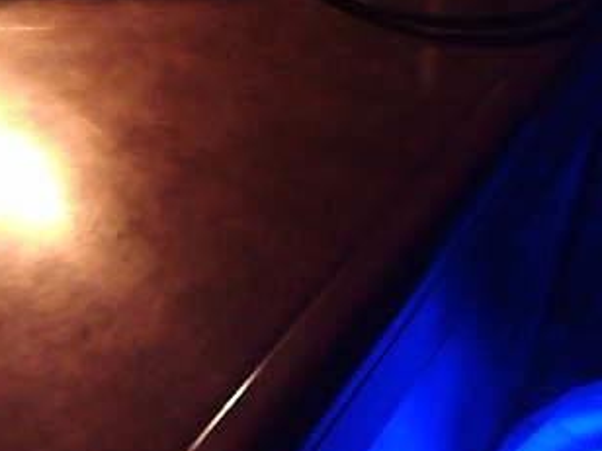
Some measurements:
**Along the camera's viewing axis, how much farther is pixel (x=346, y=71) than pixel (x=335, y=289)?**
It's 6.1 centimetres deeper.

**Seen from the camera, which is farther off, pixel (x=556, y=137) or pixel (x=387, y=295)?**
Pixel (x=556, y=137), I'd say.

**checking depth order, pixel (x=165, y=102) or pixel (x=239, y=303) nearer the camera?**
Pixel (x=239, y=303) is nearer.

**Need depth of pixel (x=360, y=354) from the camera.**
Approximately 22.2 centimetres.

